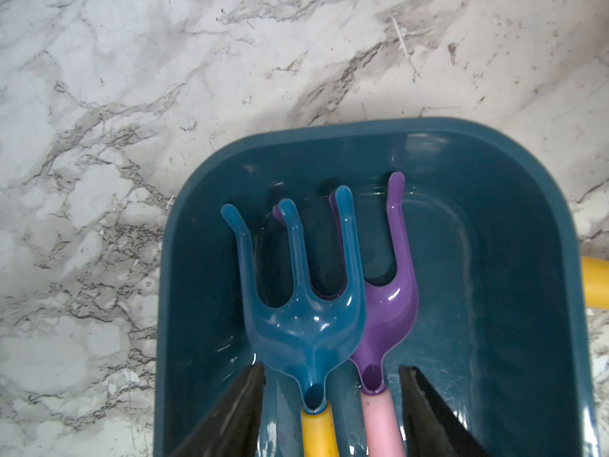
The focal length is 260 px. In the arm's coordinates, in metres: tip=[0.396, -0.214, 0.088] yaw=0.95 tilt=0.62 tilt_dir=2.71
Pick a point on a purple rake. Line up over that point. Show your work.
Purple rake: pixel (393, 304)
Going straight down, the gripper lands at: (336, 353)
Gap right in the image ≈ 0.029 m
Gap up in the image ≈ 0.020 m
Image right, in the arm's axes = (cos(yaw), sin(yaw)) = (cos(0.95), sin(0.95)) = (0.582, 0.813)
Image up, in the arm's axes = (-sin(yaw), cos(yaw)) = (-0.813, 0.582)
Move = gap right · image right + gap up · image up = 0.029 · (0.582, 0.813) + 0.020 · (-0.813, 0.582) = (0.001, 0.035) m
Target = tip + move = (0.396, -0.214) + (0.001, 0.035) = (0.397, -0.179) m
Length of the move = √(0.001² + 0.035²) = 0.035 m
Lined up before the move (within 0.02 m)? 0.035 ≥ 0.02, so no
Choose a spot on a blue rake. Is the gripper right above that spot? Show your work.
Blue rake: pixel (308, 316)
Going straight down, the gripper lands at: (336, 353)
Gap right in the image ≈ -0.013 m
Gap up in the image ≈ 0.017 m
Image right, in the arm's axes = (cos(yaw), sin(yaw)) = (cos(0.95), sin(0.95)) = (0.582, 0.813)
Image up, in the arm's axes = (-sin(yaw), cos(yaw)) = (-0.813, 0.582)
Move = gap right · image right + gap up · image up = -0.013 · (0.582, 0.813) + 0.017 · (-0.813, 0.582) = (-0.021, -0.001) m
Target = tip + move = (0.396, -0.214) + (-0.021, -0.001) = (0.375, -0.215) m
Length of the move = √((-0.021)² + (-0.001)²) = 0.021 m
Lined up (within 0.02 m)? 0.021 ≥ 0.02, so no
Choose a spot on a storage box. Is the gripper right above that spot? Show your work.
Storage box: pixel (512, 221)
Going straight down, the gripper lands at: (336, 353)
Gap right in the image ≈ 0.078 m
Gap up in the image ≈ 0.057 m
Image right, in the arm's axes = (cos(yaw), sin(yaw)) = (cos(0.95), sin(0.95)) = (0.582, 0.813)
Image up, in the arm's axes = (-sin(yaw), cos(yaw)) = (-0.813, 0.582)
Move = gap right · image right + gap up · image up = 0.078 · (0.582, 0.813) + 0.057 · (-0.813, 0.582) = (-0.001, 0.097) m
Target = tip + move = (0.396, -0.214) + (-0.001, 0.097) = (0.395, -0.117) m
Length of the move = √((-0.001)² + 0.097²) = 0.097 m
Lined up (within 0.02 m)? 0.097 ≥ 0.02, so no
